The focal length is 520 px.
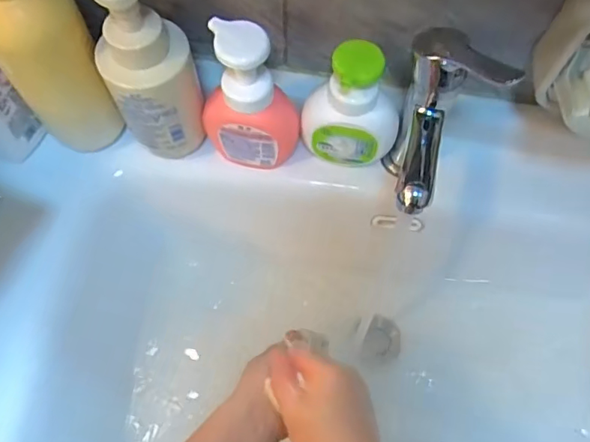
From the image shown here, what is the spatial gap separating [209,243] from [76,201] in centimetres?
14.8

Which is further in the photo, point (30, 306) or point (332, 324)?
point (332, 324)

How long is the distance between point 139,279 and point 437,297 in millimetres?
348

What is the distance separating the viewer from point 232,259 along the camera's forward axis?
613 millimetres

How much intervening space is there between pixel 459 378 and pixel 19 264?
0.49 m

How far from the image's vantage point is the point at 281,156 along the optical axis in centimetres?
52.5

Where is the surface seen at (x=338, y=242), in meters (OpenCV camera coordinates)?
(0.051, 0.025, 0.608)

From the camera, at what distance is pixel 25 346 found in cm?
51.9

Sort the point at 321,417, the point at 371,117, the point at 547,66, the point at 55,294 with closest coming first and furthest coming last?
the point at 321,417
the point at 547,66
the point at 371,117
the point at 55,294

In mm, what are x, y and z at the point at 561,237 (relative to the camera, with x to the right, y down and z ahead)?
(307, 19, 588)

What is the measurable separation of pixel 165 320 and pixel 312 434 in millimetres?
267

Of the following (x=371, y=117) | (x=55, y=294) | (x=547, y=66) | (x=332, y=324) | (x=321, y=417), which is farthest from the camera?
(x=332, y=324)

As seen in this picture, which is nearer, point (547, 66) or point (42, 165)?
point (547, 66)

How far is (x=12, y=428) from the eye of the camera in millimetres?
501

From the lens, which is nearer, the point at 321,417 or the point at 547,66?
the point at 321,417

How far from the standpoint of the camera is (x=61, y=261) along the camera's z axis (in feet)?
1.77

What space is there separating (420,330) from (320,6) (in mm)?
381

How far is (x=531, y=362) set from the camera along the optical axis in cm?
59.1

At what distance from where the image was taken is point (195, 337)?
1.961 feet

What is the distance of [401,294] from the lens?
62.5 cm

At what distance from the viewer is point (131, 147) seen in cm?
55.8

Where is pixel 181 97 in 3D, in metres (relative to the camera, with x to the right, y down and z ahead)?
(-0.101, -0.111, 0.469)

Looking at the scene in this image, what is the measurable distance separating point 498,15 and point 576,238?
11.29 inches
